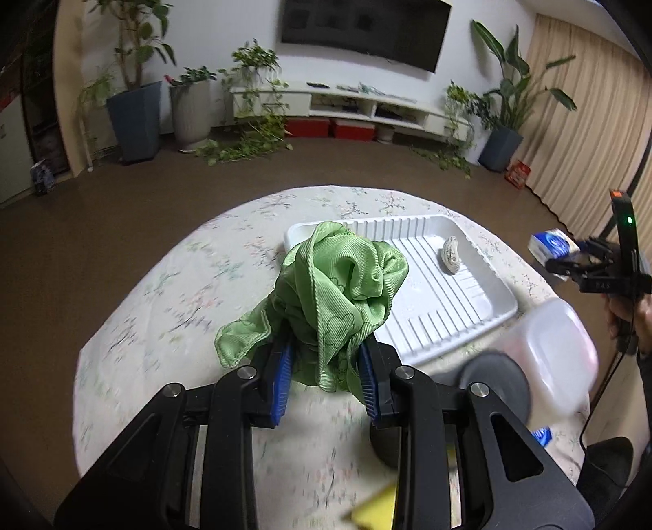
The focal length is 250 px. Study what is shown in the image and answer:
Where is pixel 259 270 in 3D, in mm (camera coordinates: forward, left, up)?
(274, 72, -11)

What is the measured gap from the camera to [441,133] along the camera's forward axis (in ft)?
5.894

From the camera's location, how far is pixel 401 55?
1.463 meters

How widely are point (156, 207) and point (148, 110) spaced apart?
0.750 m

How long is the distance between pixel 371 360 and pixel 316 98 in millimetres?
2038

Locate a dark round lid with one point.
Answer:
(495, 383)

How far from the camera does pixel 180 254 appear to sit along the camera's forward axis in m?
0.271

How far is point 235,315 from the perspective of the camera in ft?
0.760

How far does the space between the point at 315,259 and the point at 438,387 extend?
61 millimetres

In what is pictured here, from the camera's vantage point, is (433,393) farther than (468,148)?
No

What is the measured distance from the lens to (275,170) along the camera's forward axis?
1352 millimetres

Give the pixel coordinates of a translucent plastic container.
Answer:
(550, 354)

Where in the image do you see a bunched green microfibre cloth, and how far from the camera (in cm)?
[338,293], 8.1 cm

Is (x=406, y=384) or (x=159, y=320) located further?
(x=159, y=320)

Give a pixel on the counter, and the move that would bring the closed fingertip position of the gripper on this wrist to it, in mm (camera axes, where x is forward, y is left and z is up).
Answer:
(170, 285), offset (109, 168, 7)

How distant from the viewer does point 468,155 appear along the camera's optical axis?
2028 millimetres

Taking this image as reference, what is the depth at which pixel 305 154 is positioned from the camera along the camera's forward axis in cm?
154.2

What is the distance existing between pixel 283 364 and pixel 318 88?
1825 mm

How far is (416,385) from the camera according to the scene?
6.8 centimetres

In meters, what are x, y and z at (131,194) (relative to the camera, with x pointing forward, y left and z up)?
(1.084, 1.096, 0.376)

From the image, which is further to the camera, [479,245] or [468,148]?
[468,148]
